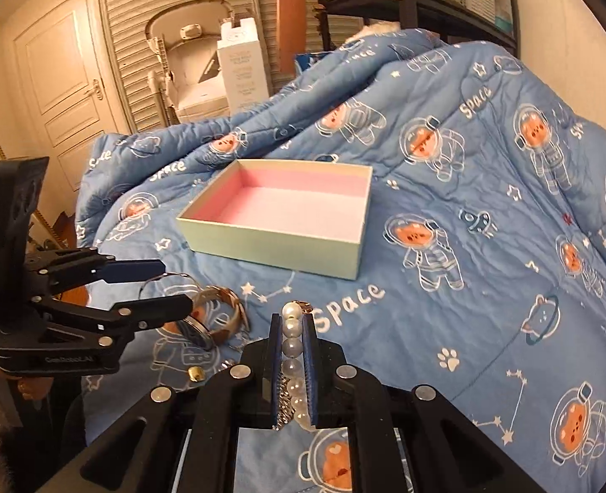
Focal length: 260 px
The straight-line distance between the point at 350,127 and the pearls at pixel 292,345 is 0.353 m.
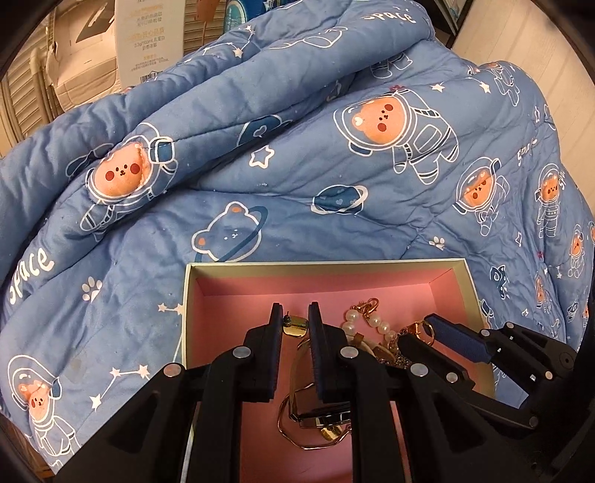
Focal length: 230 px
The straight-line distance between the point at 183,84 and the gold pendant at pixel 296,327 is 0.213 m.
